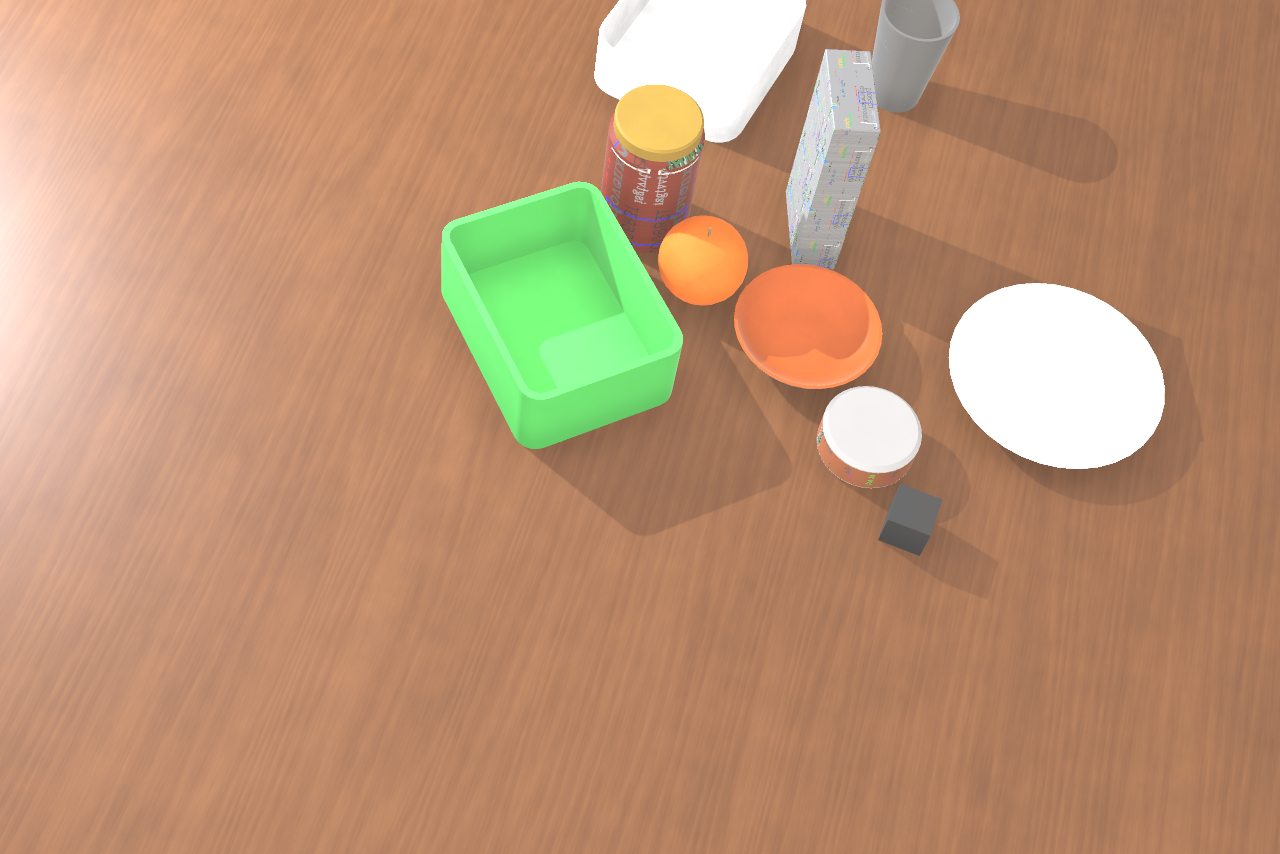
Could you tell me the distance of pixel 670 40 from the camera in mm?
1688

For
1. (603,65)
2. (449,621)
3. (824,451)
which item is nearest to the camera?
(449,621)

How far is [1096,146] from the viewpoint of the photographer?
5.505 feet

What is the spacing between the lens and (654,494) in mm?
1428

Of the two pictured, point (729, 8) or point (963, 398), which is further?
point (729, 8)

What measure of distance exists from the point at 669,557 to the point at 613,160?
34.5 centimetres

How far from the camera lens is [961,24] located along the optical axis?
1.744 meters

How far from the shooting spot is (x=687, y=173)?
1468mm

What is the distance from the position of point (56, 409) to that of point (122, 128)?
0.301 meters

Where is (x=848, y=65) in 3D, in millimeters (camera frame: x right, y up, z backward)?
(175, 303, -1437)

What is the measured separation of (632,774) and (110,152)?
740 mm

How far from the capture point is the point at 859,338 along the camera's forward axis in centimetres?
151.6

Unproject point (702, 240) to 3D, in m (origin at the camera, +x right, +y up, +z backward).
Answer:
(0.054, 0.161, -1.478)

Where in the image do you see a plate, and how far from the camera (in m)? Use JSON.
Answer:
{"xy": [1056, 376], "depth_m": 1.527}

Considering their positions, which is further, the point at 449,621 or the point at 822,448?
the point at 822,448

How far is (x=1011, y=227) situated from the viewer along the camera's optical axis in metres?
1.614

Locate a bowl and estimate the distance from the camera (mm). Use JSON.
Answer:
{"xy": [808, 326], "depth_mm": 1527}

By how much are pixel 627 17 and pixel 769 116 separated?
0.170 m

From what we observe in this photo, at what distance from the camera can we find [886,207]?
63.44 inches
